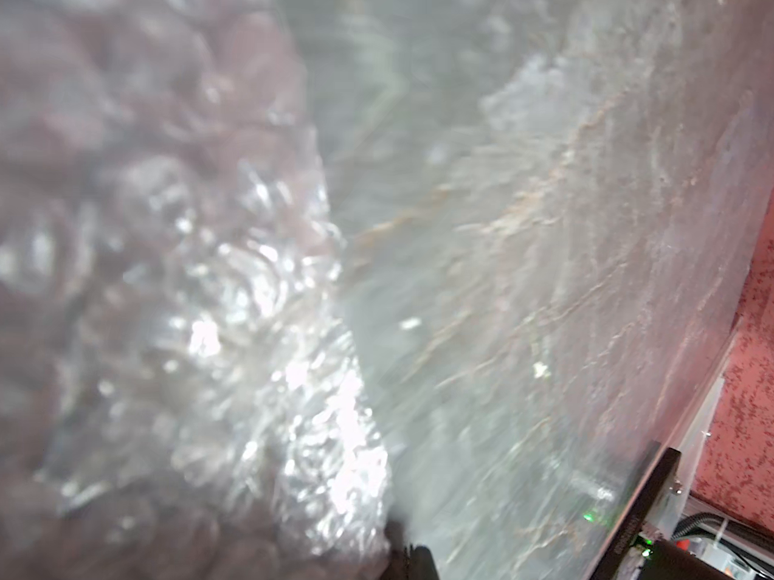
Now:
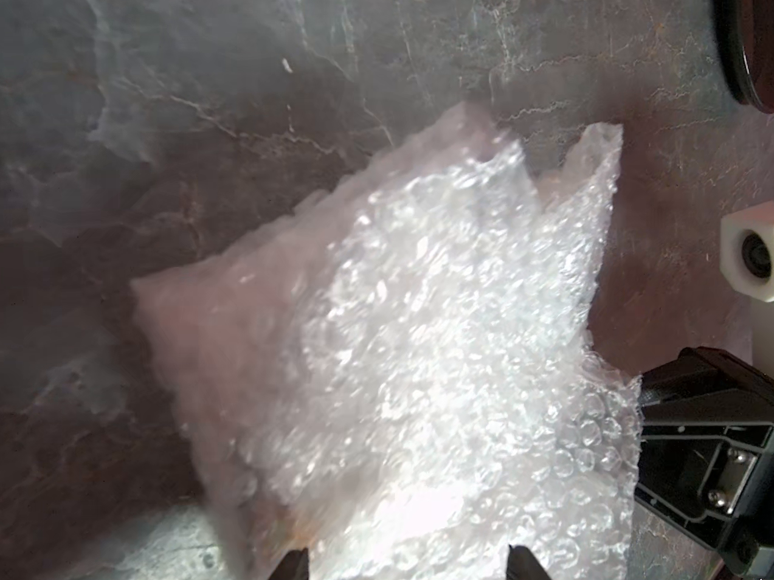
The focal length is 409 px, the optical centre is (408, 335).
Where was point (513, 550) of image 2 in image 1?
moved
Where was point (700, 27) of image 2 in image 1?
out of view
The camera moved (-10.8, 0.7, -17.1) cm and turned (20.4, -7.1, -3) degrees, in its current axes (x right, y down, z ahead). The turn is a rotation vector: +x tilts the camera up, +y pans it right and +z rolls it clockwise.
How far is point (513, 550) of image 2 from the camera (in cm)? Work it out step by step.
In image 1: it moved, so can't triangulate
Depth ≈ 9.1 cm
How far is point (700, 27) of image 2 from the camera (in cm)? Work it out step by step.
In image 1: out of view, so can't triangulate
Depth ≈ 29.3 cm
